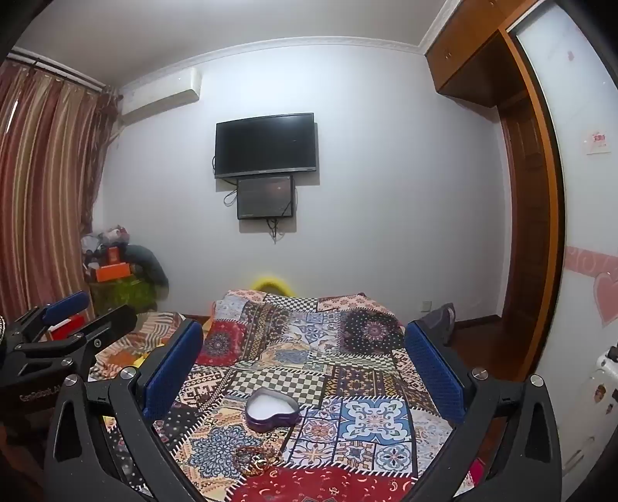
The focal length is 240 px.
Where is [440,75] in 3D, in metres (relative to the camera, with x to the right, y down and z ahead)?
(1.135, -1.471, 1.272)

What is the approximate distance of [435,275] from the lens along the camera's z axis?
5.432ft

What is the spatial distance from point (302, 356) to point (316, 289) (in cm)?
108.3

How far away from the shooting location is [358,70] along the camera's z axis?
1451 millimetres

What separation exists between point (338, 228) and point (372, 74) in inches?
52.20

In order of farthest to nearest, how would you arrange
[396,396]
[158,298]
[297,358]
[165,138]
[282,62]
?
[158,298]
[165,138]
[282,62]
[297,358]
[396,396]

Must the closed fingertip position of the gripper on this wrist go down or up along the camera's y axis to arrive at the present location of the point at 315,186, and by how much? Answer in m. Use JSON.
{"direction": "up", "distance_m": 0.517}

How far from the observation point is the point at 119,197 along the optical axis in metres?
1.73

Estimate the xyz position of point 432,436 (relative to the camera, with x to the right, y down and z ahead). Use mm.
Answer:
(229, 317, 279)

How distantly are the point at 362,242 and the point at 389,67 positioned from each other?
1.52 meters

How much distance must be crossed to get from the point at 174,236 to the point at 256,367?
1.55 meters

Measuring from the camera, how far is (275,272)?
1.73 meters

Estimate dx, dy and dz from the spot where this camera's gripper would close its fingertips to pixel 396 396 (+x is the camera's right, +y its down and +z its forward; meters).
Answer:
(0.202, 0.261, 0.283)

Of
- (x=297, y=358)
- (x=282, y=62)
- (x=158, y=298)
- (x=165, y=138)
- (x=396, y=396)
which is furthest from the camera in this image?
(x=158, y=298)

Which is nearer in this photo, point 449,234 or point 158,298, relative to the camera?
point 449,234

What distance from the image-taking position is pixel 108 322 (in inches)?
4.18

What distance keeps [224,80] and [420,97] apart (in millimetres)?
1625

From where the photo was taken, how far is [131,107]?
4.872 feet

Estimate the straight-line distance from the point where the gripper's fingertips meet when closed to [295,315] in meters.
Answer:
0.89

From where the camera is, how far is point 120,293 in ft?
4.47

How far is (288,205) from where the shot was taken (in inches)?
62.27

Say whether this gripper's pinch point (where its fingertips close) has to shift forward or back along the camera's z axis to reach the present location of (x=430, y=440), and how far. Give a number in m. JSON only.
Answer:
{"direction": "forward", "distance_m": 0.142}

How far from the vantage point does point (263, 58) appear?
4.856 ft

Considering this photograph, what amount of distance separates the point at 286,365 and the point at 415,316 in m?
1.53

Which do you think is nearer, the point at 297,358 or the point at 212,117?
the point at 297,358

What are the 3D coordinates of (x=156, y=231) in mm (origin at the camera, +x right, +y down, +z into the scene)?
(-1214, -202, 1743)
